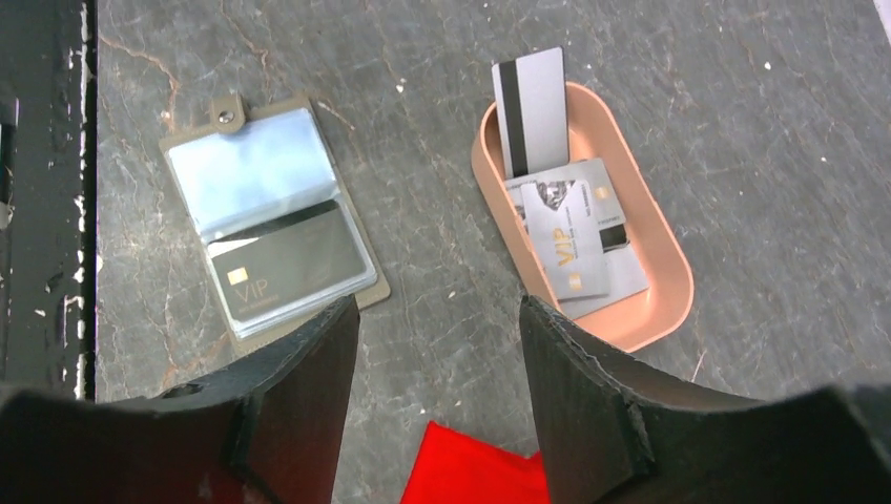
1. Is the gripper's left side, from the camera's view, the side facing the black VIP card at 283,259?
yes
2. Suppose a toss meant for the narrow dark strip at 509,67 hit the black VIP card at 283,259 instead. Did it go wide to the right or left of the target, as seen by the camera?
left
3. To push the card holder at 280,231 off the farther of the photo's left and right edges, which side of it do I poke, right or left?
left
